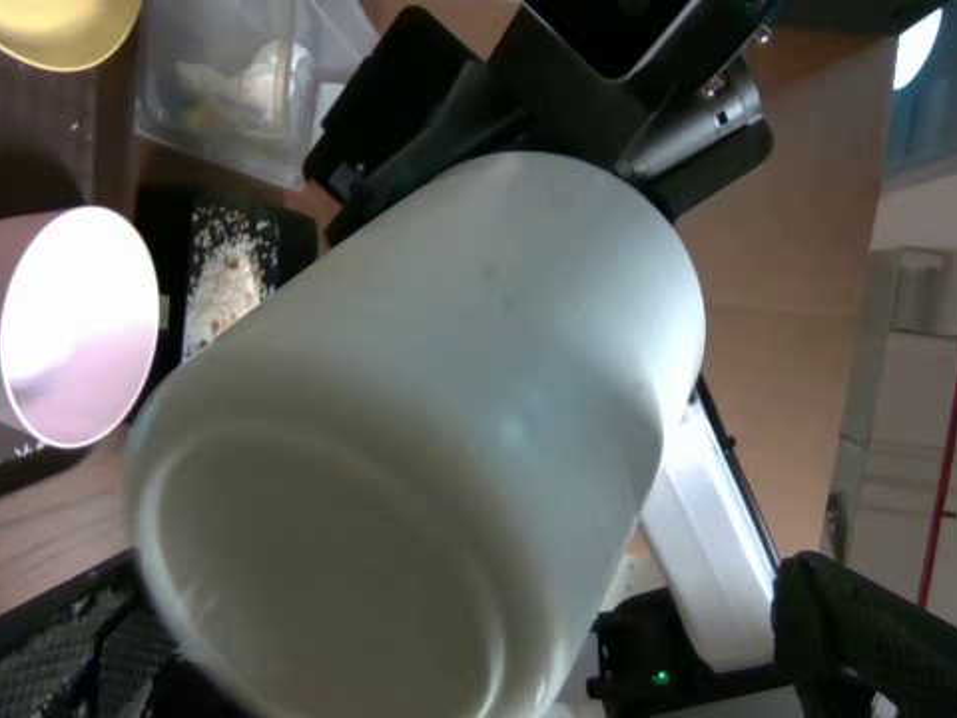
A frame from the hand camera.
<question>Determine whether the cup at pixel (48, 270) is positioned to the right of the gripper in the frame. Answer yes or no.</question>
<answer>No.</answer>
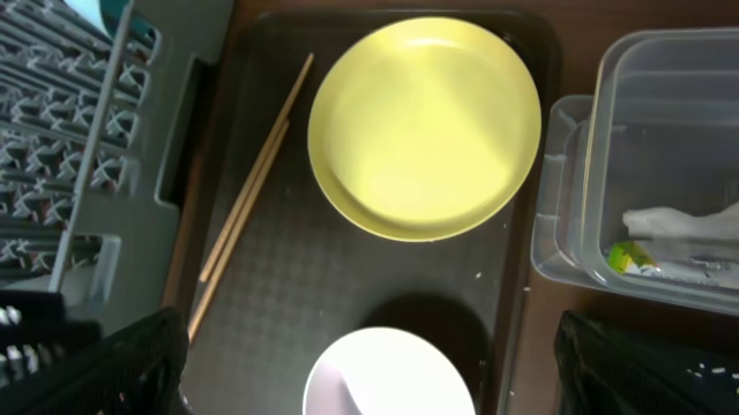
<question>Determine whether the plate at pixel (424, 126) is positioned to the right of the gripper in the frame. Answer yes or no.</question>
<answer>Yes.</answer>
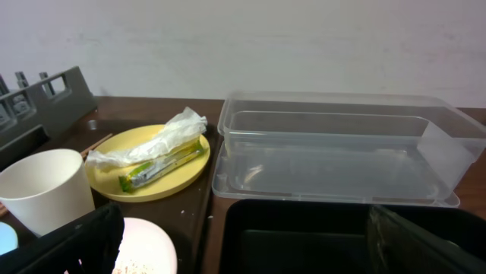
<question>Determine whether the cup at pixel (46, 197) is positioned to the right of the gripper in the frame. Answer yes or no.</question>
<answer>No.</answer>
